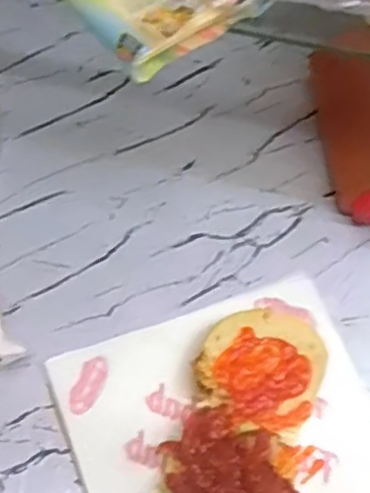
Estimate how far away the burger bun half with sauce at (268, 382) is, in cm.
56.5
